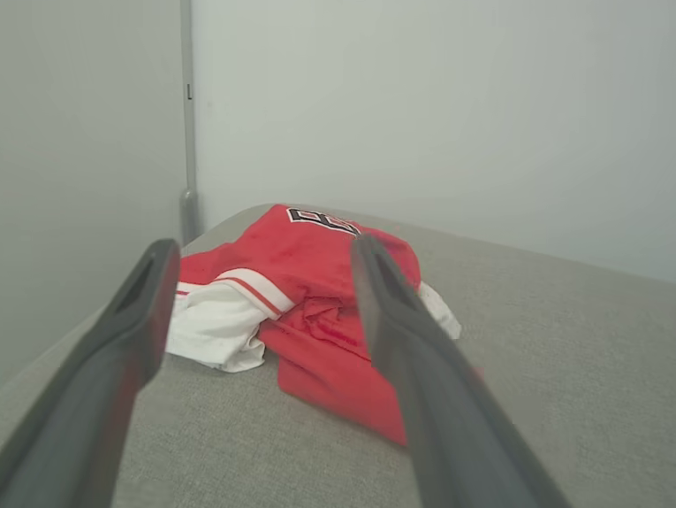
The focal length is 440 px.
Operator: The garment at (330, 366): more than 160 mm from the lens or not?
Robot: Yes
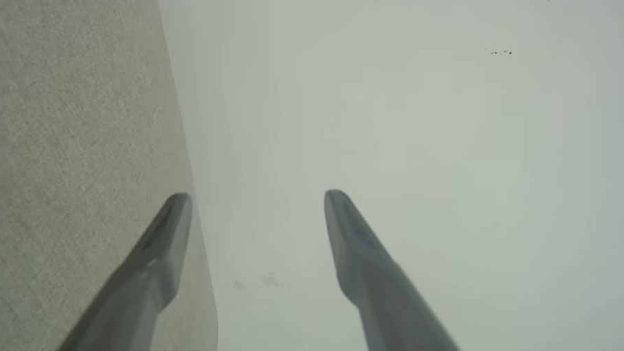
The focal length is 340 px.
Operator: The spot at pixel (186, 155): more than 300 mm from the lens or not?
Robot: Yes
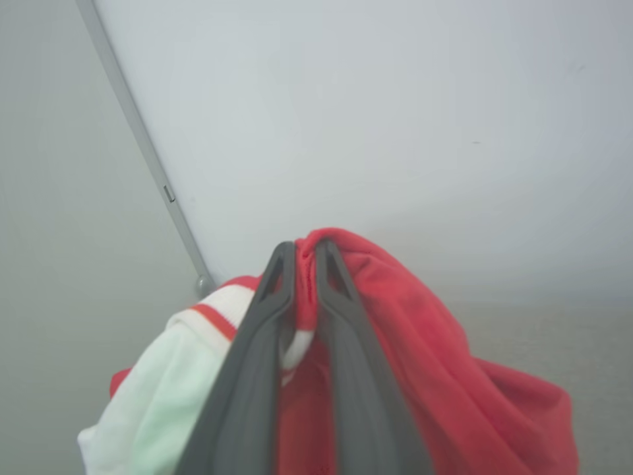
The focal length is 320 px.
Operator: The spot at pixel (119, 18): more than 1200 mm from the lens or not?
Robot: No
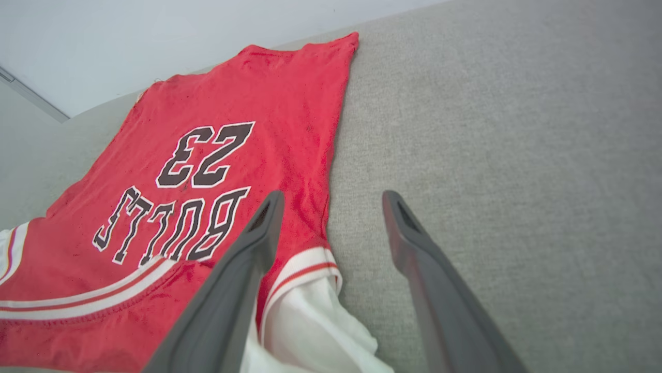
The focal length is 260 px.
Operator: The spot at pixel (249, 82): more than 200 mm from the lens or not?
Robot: Yes
